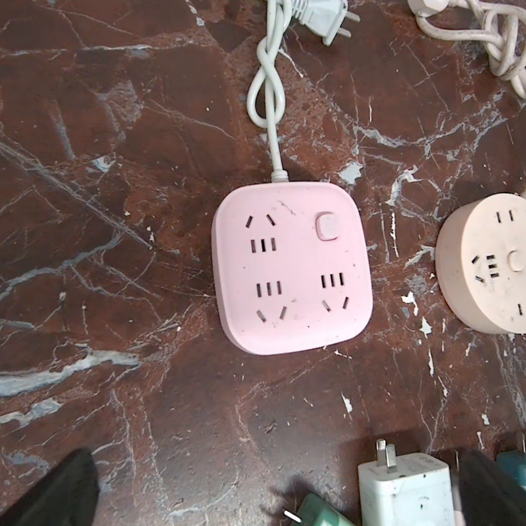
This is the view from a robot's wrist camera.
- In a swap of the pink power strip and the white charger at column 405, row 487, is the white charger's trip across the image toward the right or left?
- Left
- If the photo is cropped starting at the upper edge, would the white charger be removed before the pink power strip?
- No
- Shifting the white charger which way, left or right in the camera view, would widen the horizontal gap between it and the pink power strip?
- Right
